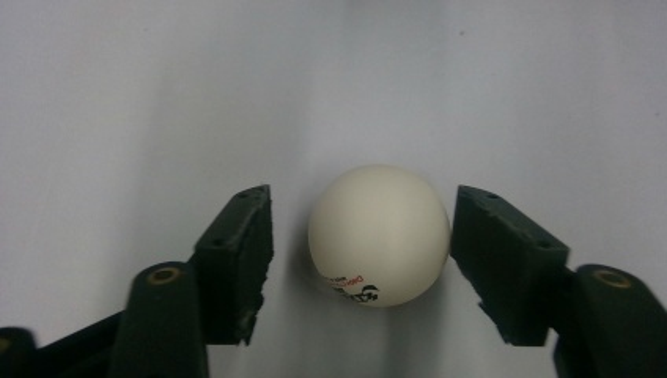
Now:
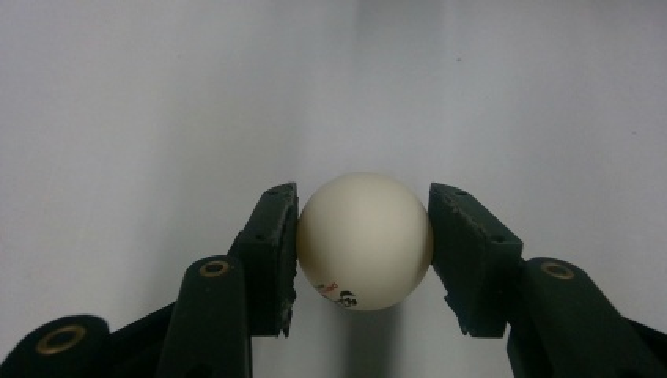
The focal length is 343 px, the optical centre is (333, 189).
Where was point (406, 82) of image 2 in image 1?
[405, 62]
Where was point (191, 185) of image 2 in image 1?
[163, 177]
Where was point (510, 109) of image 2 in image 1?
[520, 92]
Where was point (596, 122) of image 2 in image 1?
[614, 106]
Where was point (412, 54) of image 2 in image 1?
[412, 31]
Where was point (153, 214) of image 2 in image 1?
[119, 211]
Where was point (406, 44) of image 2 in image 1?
[404, 21]
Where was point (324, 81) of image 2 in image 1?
[314, 60]
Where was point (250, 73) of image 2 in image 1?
[231, 51]
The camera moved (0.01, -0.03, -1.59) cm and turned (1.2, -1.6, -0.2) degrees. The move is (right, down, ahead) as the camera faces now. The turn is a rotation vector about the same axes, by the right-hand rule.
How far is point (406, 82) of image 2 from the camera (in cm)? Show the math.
Same point in image 1: (405, 62)
Lens distortion: small
Corrected for the turn = (405, 62) rotated by (-1.2, 1.6, 0.2) degrees = (415, 70)
Shift in y = 70 - 82 = -12 px
Pixels from centre = 70 - 189 = -119 px
Depth = (focal length · move down - pixels from centre · move ahead) / shift = (343 · (-0.03) - (-119) · (-1.59)) / (-12) = (-10.29 - 189.21) / (-12) = -199.5 / (-12) = 16.6 cm
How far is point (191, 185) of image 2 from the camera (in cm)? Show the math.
Same point in image 1: (163, 177)
Lens distortion: small
Corrected for the turn = (163, 177) rotated by (-1.2, 1.6, 0.2) degrees = (175, 184)
Shift in x = 175 - 191 = -16 px
Pixels from centre = 175 - 333 = -158 px
Depth = (focal length · move right - pixels from centre · move ahead) / shift = (343 · 0.01 - (-158) · (-1.59)) / (-16) = (3.43 - 251.22) / (-16) = -247.79 / (-16) = 15.5 cm
